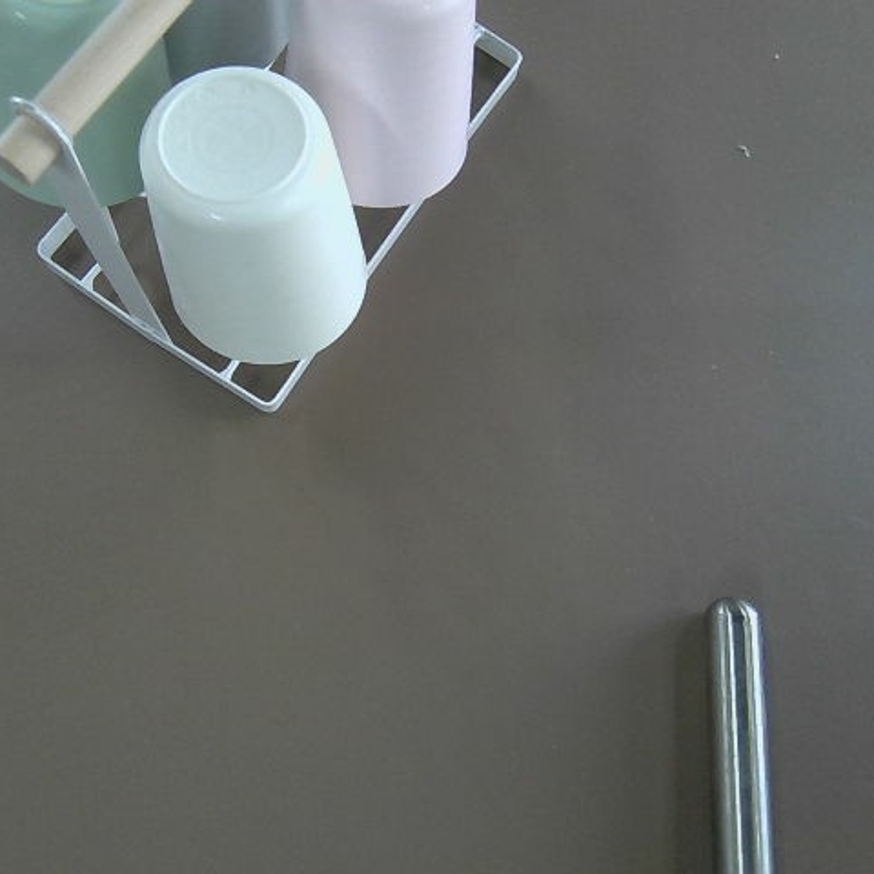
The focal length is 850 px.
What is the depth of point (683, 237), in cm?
43.8
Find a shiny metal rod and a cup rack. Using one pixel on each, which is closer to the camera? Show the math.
Shiny metal rod: pixel (743, 847), depth ≈ 36.1 cm
Cup rack: pixel (111, 268), depth ≈ 32.3 cm
Depths: 32.3 < 36.1
Answer: cup rack
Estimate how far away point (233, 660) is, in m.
0.374
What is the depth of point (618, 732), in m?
0.383
